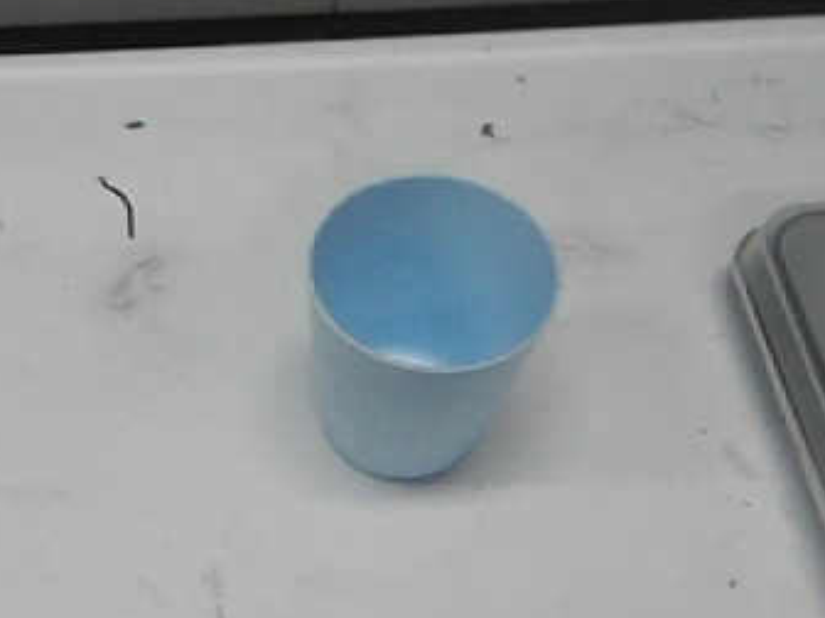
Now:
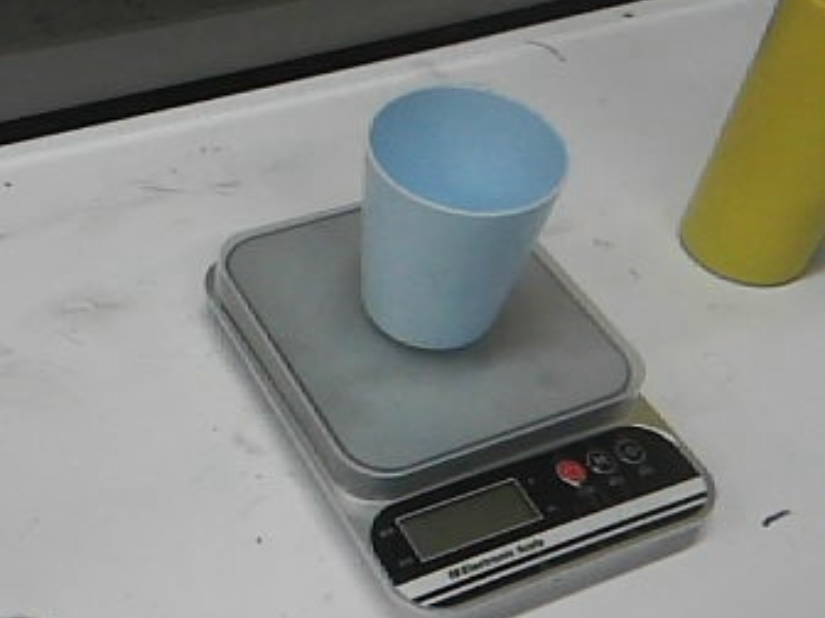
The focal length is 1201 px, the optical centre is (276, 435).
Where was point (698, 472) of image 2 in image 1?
out of view
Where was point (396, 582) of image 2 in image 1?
out of view
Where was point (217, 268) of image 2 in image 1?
[755, 238]
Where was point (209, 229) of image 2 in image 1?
[744, 181]
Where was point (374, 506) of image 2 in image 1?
out of view
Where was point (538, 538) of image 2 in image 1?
out of view
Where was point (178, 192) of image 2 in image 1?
[714, 127]
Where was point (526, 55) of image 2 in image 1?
out of view
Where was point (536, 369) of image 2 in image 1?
out of view
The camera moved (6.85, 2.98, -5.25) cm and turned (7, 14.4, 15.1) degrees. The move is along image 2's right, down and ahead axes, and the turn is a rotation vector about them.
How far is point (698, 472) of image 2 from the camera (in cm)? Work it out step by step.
In image 1: out of view, so can't triangulate
Depth ≈ 48.2 cm
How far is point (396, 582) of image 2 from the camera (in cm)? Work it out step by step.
In image 1: out of view, so can't triangulate
Depth ≈ 43.6 cm
